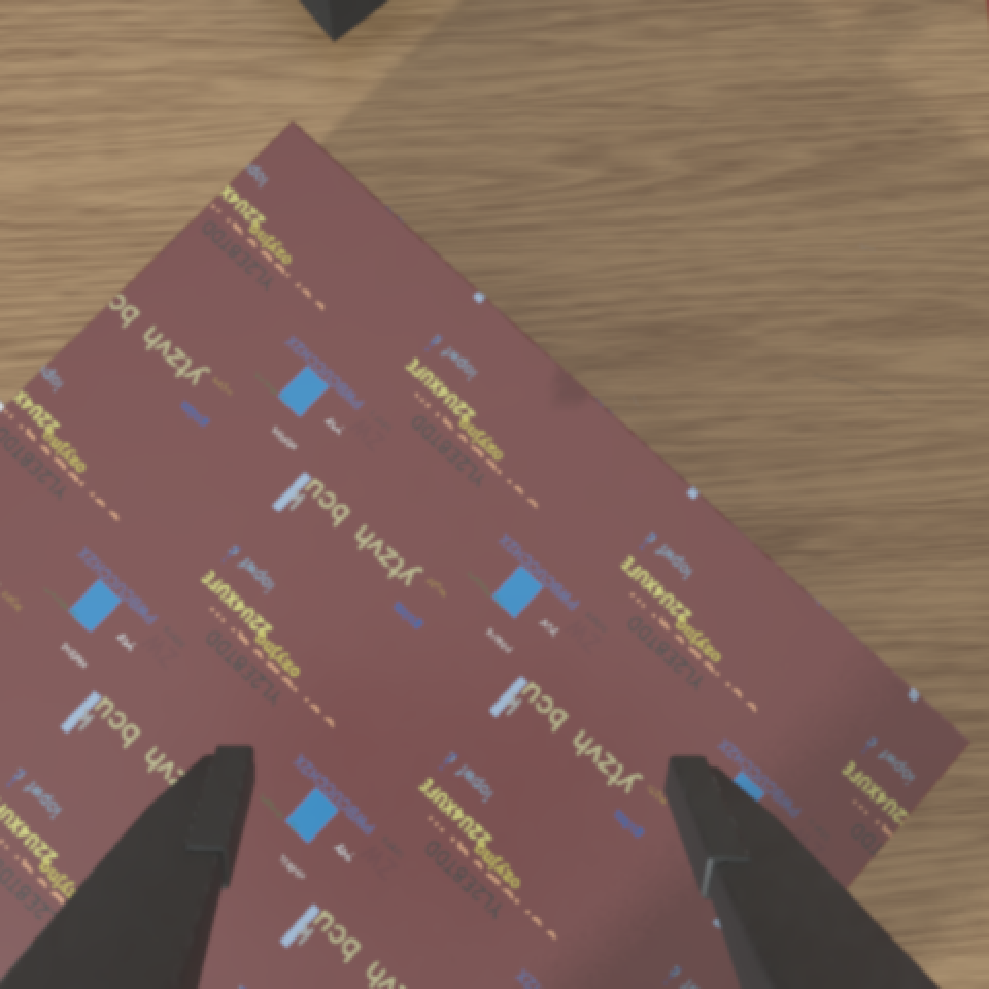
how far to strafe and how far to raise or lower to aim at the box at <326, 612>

I'd say 2.7 cm left and 0.0 cm up.

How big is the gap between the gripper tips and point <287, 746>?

Point <287, 746> is 5.7 cm away.

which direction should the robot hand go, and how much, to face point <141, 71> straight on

The move is 9.4 cm left and 11.3 cm up.

